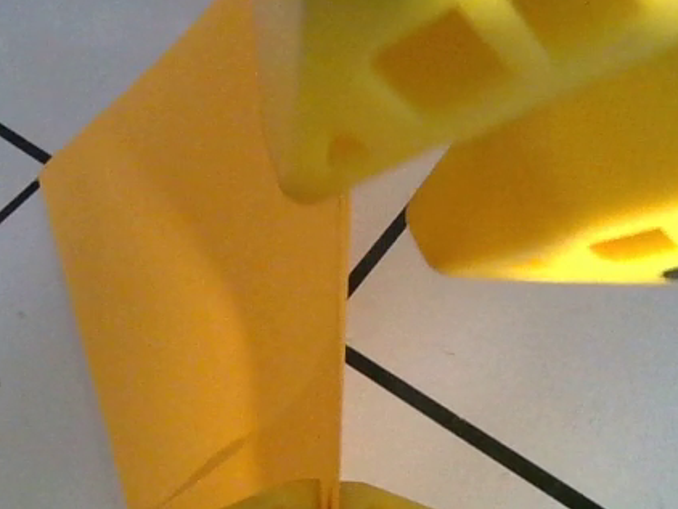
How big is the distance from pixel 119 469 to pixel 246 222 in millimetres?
67

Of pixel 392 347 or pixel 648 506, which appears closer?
pixel 648 506

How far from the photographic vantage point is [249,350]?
149 mm

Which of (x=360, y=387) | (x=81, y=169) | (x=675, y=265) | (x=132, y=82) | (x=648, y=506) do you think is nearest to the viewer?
(x=675, y=265)

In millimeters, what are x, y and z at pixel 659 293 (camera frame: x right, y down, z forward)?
(72, 9, 145)

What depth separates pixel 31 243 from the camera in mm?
176

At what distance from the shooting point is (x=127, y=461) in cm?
13.8

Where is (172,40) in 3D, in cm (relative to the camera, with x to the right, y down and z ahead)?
(-5.7, -7.2, 21.7)

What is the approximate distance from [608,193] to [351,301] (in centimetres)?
8.4

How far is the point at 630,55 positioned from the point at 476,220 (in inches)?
1.75

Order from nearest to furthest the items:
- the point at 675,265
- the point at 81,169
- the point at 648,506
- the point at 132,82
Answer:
the point at 675,265 < the point at 648,506 < the point at 81,169 < the point at 132,82

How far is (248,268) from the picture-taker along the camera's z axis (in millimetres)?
158

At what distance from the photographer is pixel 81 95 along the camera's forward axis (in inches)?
8.18

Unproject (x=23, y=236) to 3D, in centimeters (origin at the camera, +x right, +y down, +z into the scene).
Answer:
(-9.0, -0.5, 17.8)

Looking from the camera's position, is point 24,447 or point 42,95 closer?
point 24,447

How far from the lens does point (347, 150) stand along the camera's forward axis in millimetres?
65

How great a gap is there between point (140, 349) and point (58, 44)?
0.133m

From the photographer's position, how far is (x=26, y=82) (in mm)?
215

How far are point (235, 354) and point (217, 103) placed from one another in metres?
0.078

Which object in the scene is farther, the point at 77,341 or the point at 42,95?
the point at 42,95

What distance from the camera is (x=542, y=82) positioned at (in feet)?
0.172

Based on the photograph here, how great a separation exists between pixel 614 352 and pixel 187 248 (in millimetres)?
105

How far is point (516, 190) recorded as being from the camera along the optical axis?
0.287 feet
